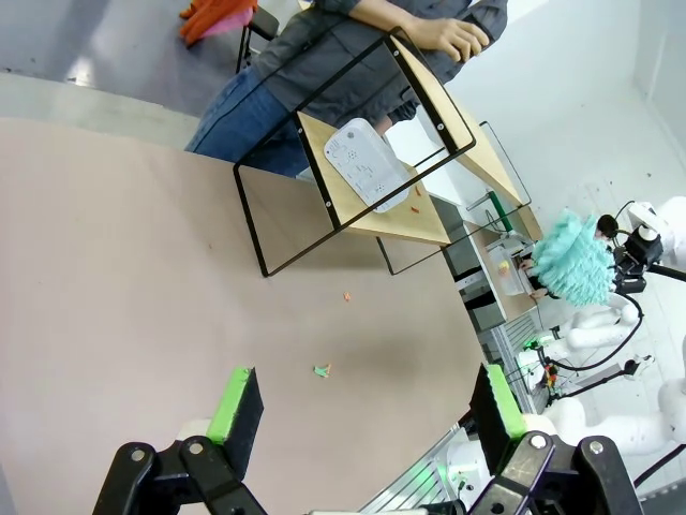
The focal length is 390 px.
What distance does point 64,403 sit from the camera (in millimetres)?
290

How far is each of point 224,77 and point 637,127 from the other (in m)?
3.423

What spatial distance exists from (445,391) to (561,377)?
71.56 inches

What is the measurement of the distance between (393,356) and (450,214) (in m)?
1.371

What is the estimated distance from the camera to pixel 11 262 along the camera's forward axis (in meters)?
0.295

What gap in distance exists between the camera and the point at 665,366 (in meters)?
2.502

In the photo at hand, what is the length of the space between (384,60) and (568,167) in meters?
3.090

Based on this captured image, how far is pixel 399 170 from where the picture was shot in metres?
0.555

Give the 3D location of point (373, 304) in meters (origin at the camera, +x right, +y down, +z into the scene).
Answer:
(0.062, 0.083, 0.787)

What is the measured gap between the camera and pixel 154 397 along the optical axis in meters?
0.371

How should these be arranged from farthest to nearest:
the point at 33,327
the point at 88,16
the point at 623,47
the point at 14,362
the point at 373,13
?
the point at 623,47 → the point at 88,16 → the point at 373,13 → the point at 33,327 → the point at 14,362

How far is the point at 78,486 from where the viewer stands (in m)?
0.260

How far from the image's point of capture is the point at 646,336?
2.624 meters

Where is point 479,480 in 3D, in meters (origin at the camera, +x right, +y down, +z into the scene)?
(0.374, 0.593, 0.903)

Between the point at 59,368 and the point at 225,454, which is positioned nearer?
the point at 225,454

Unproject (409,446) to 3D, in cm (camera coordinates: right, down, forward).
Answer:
(12.6, 34.4, 66.6)

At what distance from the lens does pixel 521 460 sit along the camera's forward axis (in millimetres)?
83

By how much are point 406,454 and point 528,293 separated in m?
2.007

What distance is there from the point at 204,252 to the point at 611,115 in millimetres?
3720

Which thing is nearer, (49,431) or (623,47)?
(49,431)

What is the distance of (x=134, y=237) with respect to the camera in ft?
1.429

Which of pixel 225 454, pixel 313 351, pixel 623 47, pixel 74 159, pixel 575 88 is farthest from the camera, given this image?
pixel 575 88
